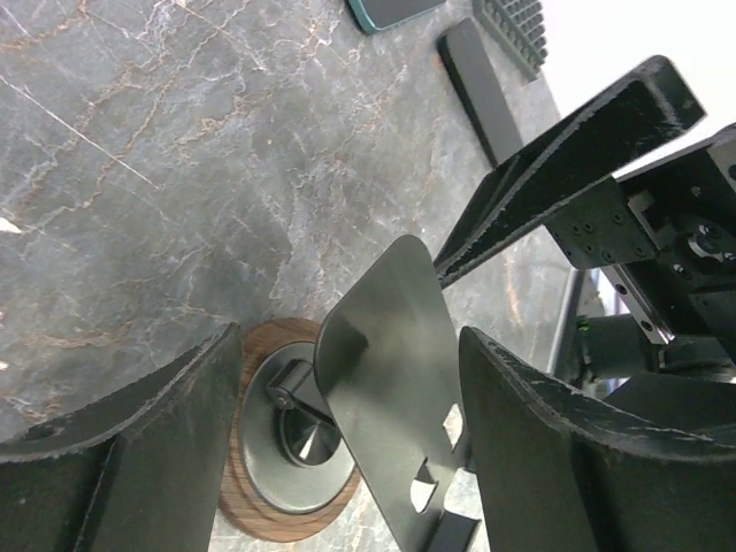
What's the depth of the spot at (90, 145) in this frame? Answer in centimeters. That's 17.4 cm.
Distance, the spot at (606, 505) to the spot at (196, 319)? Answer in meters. I'd say 0.165 m.
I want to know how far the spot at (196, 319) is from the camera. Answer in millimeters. The camera is 194 mm from the spot at (196, 319).
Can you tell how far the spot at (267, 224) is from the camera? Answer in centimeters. The depth is 23.1 cm.
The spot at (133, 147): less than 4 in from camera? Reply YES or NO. NO.
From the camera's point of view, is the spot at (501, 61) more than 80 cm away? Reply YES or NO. NO.
